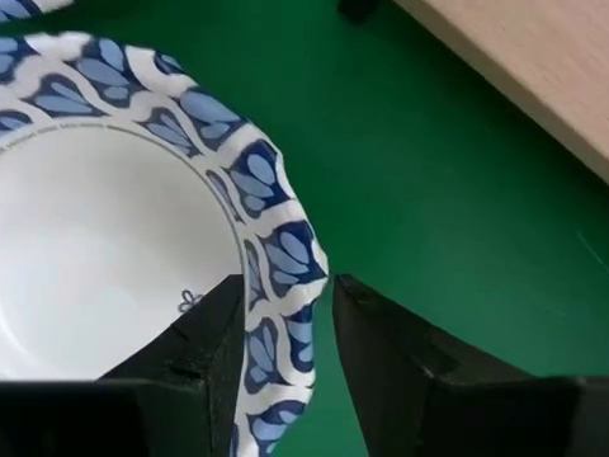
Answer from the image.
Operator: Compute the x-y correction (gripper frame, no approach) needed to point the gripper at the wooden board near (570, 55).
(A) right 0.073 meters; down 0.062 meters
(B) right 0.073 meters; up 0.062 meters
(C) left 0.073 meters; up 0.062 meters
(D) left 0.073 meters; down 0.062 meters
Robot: B
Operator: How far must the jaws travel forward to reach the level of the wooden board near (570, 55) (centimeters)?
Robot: 2.5 centimeters
